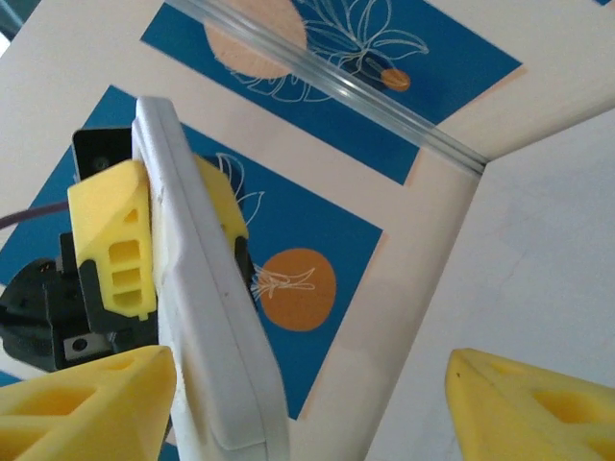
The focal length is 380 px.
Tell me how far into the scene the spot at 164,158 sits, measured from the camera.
0.122 m.

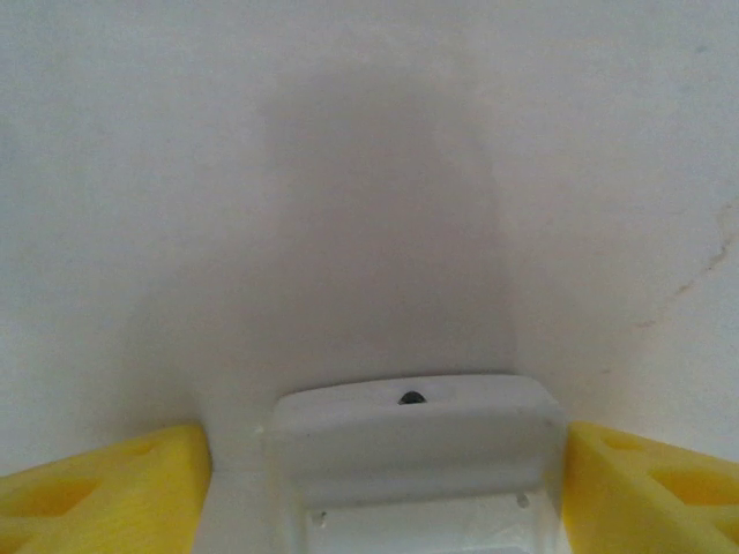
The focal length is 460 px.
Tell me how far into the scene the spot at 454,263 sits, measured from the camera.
0.084 m.

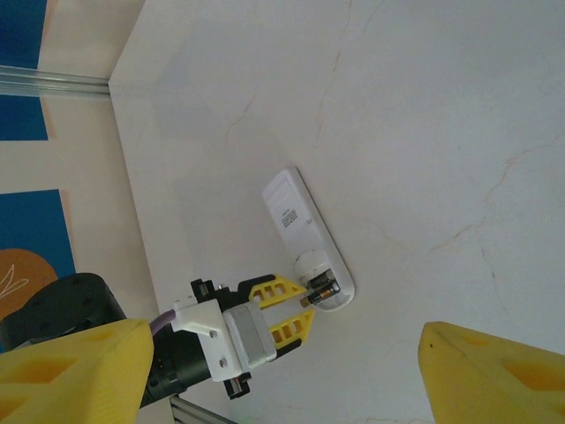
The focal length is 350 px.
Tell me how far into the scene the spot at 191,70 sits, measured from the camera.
0.489 m.

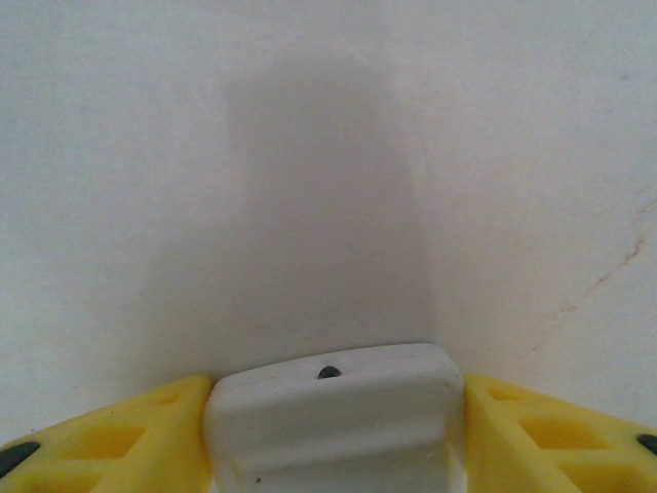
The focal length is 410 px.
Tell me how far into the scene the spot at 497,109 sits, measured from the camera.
0.078 m.

